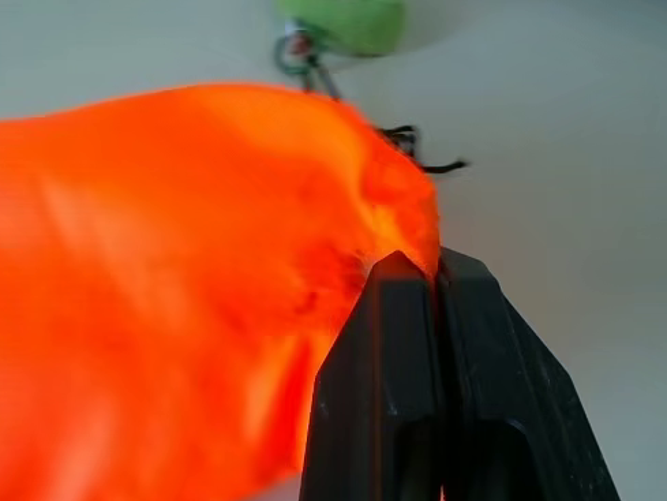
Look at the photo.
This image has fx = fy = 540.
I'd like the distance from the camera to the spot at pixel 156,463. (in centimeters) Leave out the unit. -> 11.6
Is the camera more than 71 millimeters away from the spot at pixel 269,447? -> yes
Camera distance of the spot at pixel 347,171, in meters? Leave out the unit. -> 0.105
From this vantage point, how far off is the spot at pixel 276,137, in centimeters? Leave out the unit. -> 12.0
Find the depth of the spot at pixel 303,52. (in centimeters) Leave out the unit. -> 23.1
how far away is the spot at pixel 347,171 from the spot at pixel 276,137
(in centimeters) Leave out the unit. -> 2.3
